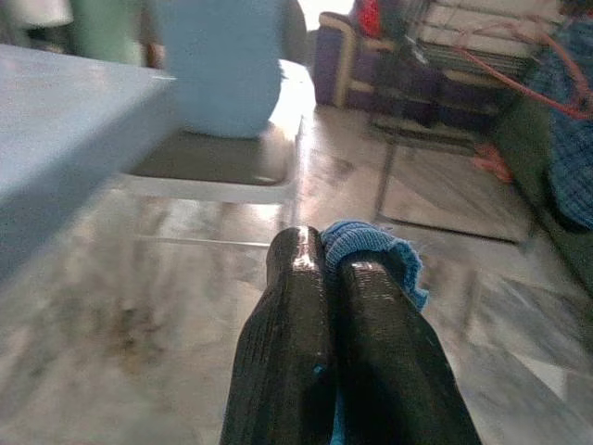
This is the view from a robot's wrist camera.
<question>Compute the norm of the vector from the surface at 484,286 to the surface at 389,298.</question>
<answer>approx. 124.1 cm</answer>
<question>How far does the camera sit from the surface at 389,298?</question>
<answer>approx. 6.7 cm</answer>
<question>How far would I have to move to get from the surface at 314,286 to the surface at 537,311 in a straight line?</question>
<answer>approx. 127.8 cm</answer>
<question>How far from the camera would you say the surface at 537,311 is?</question>
<answer>approx. 111.0 cm</answer>
